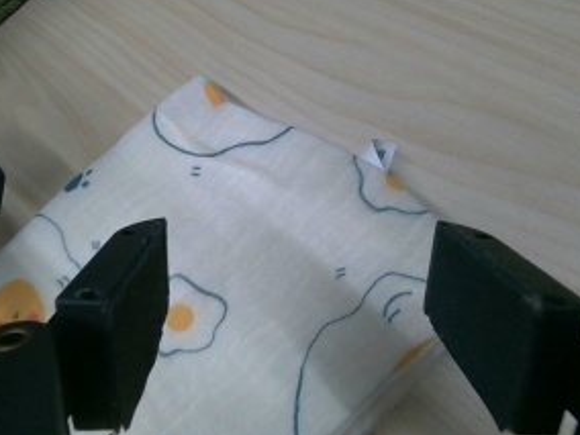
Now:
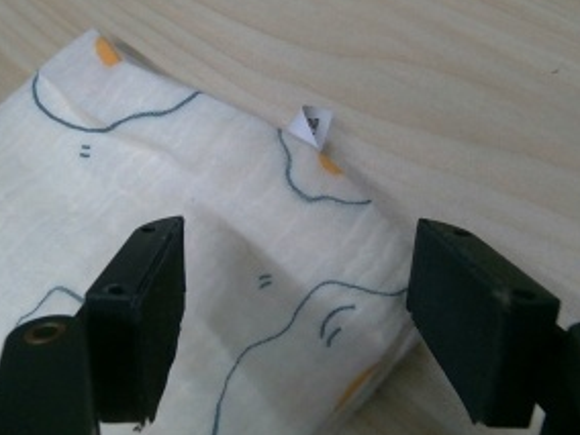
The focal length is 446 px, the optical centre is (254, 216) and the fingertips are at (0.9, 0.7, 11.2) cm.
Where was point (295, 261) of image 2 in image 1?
[365, 257]
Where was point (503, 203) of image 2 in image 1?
[537, 219]
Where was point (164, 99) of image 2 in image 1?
[264, 132]
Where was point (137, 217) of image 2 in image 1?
[241, 222]
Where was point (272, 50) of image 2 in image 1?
[343, 93]
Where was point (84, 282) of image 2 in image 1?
[196, 272]
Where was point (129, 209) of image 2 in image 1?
[233, 216]
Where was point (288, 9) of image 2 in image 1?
[356, 60]
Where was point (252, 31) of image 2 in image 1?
[326, 78]
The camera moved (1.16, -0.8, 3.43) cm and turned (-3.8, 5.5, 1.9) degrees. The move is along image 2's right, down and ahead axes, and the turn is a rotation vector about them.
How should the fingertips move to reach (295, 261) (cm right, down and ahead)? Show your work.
In image 1: (365, 257)
Lens distortion: small
With the camera's turn undone = (365, 257) rotated by (3.8, -5.5, -1.9) degrees = (321, 224)
Parallax in y = 224 − 261 = -37 px
Pixels from centre = 224 − 216 = 8 px
Depth = (focal length × move down − pixels from centre × move ahead) / parallax = (446 × (-0.8) − 8 × 3.43) / (-37) = (-356.8 − 27.44) / (-37) = -384.24 / (-37) = 10.4 cm
Right of the camera = (x − centre x) × depth / focal length = (295 − 254) × 10.4 / 446 = 1.0 cm
Down from the camera = (y − centre y) × depth / focal length = (261 − 216) × 10.4 / 446 = 1.0 cm
Offset = (right, down, depth) − fingertips = (1.0, 1.0, 10.4) − (0.9, 0.7, 11.2) = (0.1, 0.3, -0.8) cm
Between the fingers? yes
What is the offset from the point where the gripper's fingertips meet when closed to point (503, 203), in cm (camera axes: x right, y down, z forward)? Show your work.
In image 1: (537, 219)
Lens distortion: small, but the point shifts too little to triangulate reliably
Estimated depth ≈ 12.5 cm
Right of the camera = (x − centre x) × depth / focal length = (503 − 254) × 12.5 / 446 = 7.0 cm
Down from the camera = (y − centre y) × depth / focal length = (203 − 216) × 12.5 / 446 = -0.4 cm
Offset = (right, down, depth) − fingertips = (7.0, -0.4, 12.5) − (0.9, 0.7, 11.2) = (6.1, -1.1, 1.3) cm
Between the fingers? no
